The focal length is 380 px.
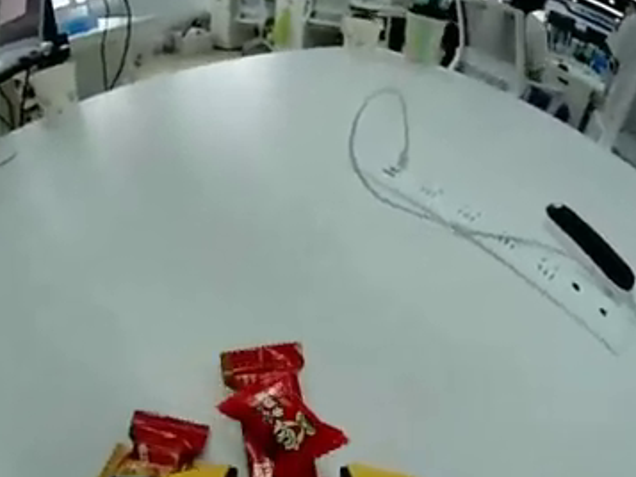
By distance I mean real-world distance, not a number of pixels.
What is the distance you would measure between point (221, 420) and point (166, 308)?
7.9 centimetres

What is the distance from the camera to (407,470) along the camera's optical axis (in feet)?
0.477

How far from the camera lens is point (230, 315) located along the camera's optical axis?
206mm

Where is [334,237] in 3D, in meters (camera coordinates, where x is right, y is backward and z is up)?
(0.011, -0.267, 0.001)

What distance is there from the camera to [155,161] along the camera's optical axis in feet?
1.112

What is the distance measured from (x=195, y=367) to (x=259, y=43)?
4.412 metres

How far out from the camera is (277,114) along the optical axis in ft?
1.448

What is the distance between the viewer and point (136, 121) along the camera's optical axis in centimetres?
41.9

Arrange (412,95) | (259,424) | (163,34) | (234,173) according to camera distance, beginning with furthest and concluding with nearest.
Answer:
(163,34)
(412,95)
(234,173)
(259,424)

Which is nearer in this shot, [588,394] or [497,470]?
[497,470]

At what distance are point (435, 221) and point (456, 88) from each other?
48.8cm

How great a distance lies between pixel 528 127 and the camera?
0.554 metres

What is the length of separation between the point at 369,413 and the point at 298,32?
147.26 inches

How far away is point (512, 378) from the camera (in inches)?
7.42

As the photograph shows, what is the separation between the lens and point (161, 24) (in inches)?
146.51

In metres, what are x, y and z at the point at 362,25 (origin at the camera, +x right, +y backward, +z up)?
(0.108, -0.763, 0.492)

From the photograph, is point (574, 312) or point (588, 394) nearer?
point (588, 394)

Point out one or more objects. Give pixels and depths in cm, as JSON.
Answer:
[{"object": "orange-brown bar", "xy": [125, 476], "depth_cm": 11.3}, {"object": "red snack packet", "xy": [284, 447], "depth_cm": 11.0}, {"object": "white table", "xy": [248, 173], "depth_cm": 32.6}, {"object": "black remote", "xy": [592, 244], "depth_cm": 28.9}]
